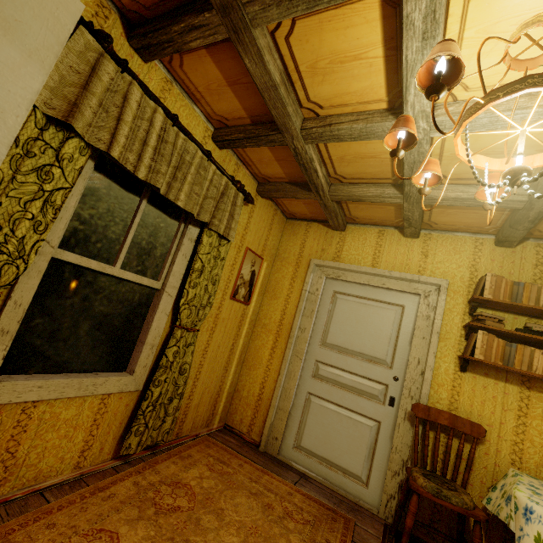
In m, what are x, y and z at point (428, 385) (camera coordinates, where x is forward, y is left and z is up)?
(2.62, -1.51, -1.10)

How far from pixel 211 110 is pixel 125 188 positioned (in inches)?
38.2

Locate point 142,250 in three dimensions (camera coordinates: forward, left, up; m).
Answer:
(2.14, 1.01, 0.16)

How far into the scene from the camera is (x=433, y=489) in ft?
6.55

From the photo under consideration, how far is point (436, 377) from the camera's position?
2.65 metres

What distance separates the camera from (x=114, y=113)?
155 cm

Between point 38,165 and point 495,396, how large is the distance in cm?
373

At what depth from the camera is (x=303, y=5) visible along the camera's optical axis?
1.23 m

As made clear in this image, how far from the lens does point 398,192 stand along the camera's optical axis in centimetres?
244

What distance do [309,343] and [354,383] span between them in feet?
2.19

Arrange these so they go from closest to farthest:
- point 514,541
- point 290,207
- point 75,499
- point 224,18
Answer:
1. point 224,18
2. point 75,499
3. point 514,541
4. point 290,207

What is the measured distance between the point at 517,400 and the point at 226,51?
139 inches

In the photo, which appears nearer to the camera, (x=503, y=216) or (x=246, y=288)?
(x=503, y=216)

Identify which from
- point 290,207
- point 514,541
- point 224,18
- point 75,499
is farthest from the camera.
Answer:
point 290,207

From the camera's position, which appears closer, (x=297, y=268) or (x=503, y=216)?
(x=503, y=216)

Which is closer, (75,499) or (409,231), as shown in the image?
(75,499)

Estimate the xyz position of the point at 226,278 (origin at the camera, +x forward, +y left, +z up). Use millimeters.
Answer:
(2963, 495, -79)

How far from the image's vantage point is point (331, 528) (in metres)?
2.16

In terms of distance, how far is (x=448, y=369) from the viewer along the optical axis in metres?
2.63

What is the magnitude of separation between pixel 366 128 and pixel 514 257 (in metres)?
2.12

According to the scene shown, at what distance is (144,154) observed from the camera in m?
1.75

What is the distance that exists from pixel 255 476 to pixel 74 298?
223 cm

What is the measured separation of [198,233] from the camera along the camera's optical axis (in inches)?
96.5
